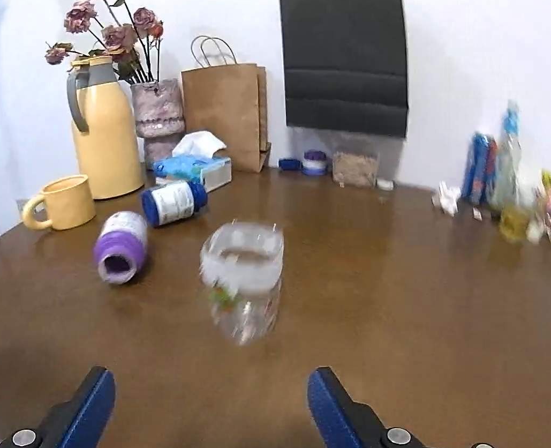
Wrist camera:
Tell me if the spot at (103,168) is farther away than the spot at (308,148).
No.
The spot at (444,218) from the spot at (103,168), distance? Give it in centimeters. Just the number.
68.4
Out of the spot at (444,218) and the spot at (269,63), which is closer in?
spot at (444,218)
